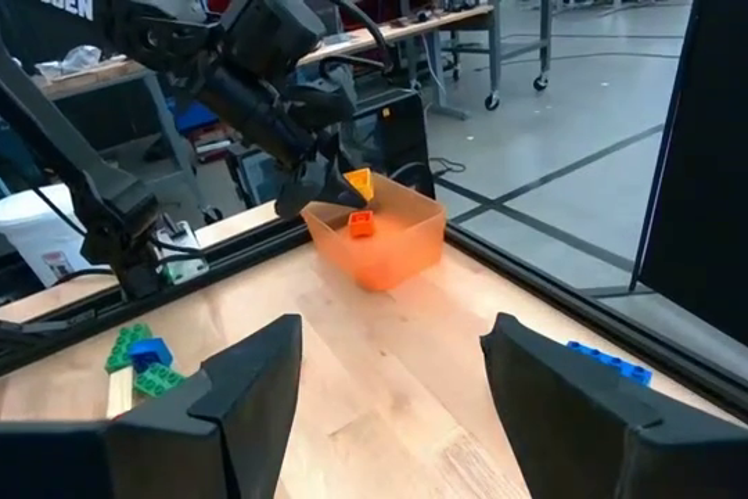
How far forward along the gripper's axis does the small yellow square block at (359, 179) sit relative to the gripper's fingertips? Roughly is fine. That'd be 43 centimetres.
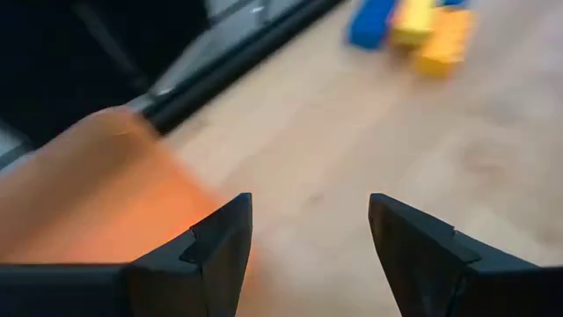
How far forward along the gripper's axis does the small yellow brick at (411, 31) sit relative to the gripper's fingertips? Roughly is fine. That'd be 15 centimetres.
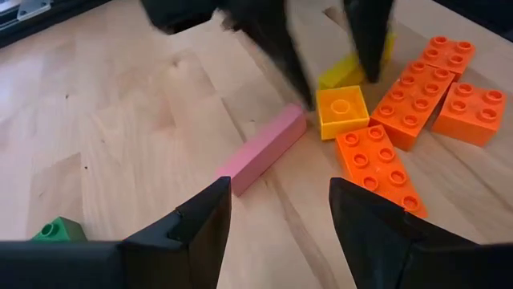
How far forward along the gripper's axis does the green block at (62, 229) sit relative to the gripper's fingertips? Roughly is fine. That'd be 5 centimetres.
